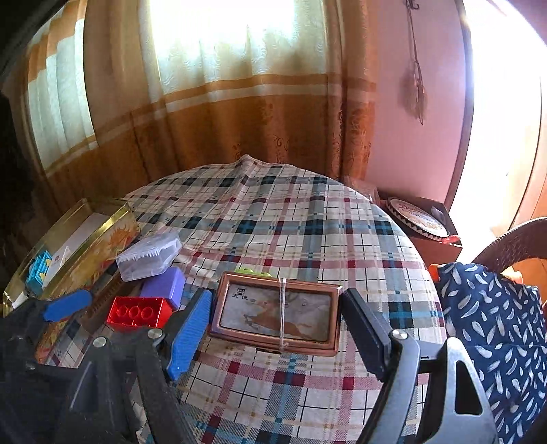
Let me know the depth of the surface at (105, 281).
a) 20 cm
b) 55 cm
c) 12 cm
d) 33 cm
a)
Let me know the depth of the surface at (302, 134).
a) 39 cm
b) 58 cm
b)
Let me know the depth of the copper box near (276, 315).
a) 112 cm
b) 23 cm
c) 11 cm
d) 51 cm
c)
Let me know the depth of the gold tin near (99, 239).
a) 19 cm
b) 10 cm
a)
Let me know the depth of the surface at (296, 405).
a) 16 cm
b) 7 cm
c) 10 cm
c)
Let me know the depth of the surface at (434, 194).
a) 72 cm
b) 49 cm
a)
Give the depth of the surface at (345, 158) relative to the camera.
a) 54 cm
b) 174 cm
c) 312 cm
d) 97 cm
a)
